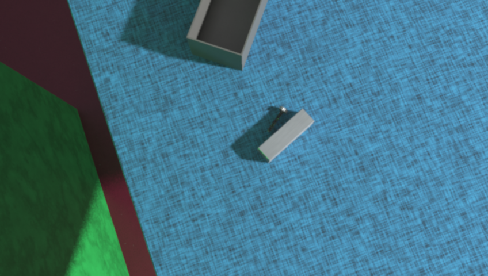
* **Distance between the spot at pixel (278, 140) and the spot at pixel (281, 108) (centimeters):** 4.5
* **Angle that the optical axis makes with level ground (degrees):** 80
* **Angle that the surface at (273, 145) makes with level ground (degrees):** 0
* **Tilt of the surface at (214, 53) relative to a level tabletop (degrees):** 90
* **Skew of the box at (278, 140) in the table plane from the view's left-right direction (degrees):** 42
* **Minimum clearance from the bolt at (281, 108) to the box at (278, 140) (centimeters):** 0.6
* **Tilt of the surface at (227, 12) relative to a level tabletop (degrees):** 0
